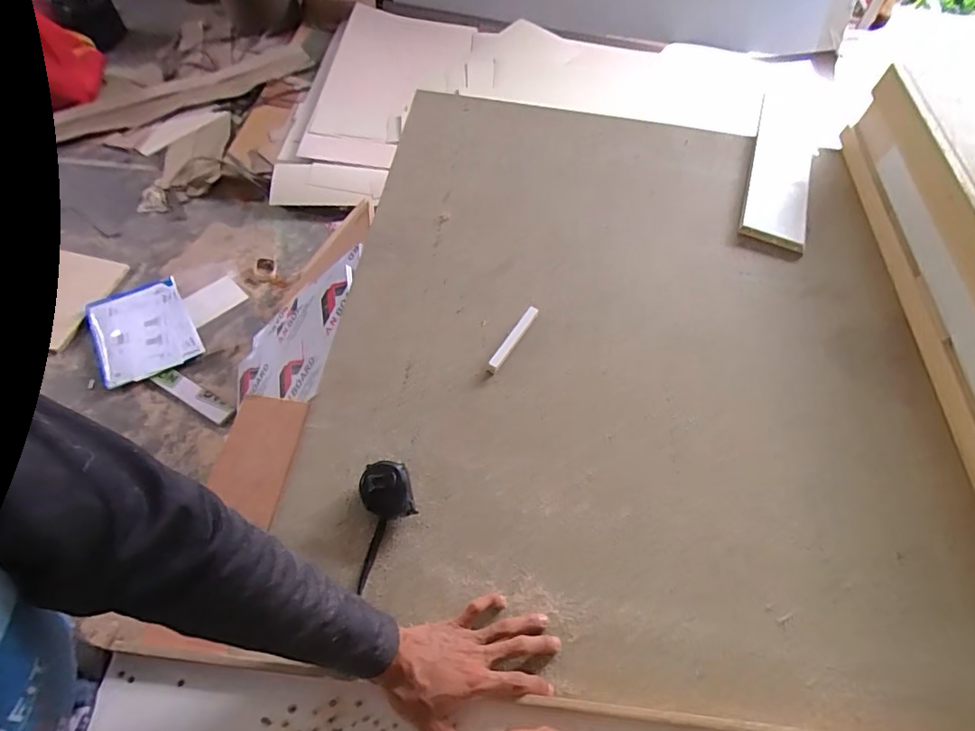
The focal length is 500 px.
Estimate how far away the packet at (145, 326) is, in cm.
160.3
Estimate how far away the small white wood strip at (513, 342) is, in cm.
74.3
